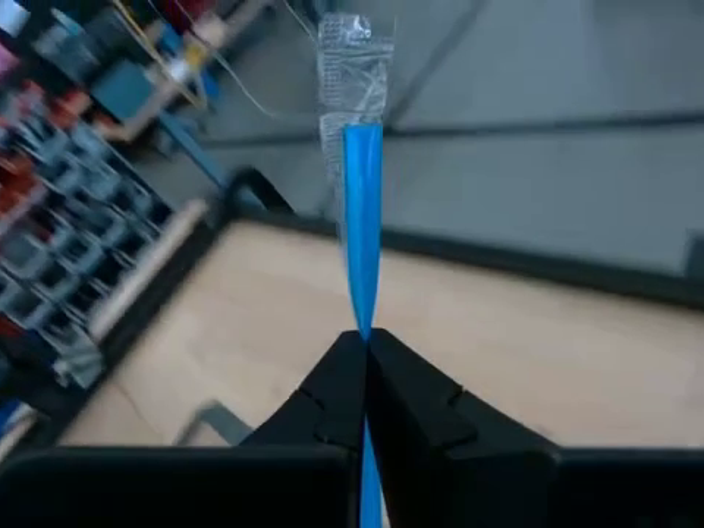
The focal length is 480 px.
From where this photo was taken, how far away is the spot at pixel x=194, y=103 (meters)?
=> It's about 3.723 m away.
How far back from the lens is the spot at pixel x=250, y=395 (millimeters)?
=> The depth is 489 mm.
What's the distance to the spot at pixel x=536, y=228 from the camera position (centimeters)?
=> It's 157.5 cm away.
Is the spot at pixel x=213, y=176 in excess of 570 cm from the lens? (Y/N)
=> N
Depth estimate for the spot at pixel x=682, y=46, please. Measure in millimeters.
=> Around 1753 mm.
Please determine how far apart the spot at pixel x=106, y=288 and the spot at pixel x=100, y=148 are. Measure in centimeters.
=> Approximately 63.6 cm.
